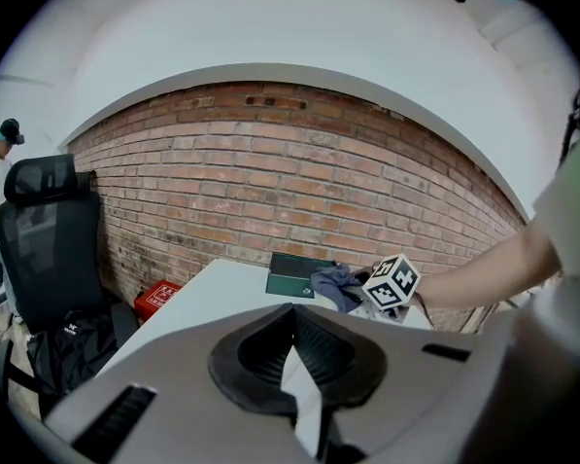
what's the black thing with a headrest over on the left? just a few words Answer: a mesh office chair
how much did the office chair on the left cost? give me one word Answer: unknown
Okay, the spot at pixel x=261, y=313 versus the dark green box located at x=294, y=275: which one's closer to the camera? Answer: spot at pixel x=261, y=313
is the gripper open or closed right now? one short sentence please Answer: i can't tell for sure from this view.
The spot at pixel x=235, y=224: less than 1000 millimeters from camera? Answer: Yes
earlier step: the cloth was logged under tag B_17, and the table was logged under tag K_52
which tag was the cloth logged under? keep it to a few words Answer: tag B_17
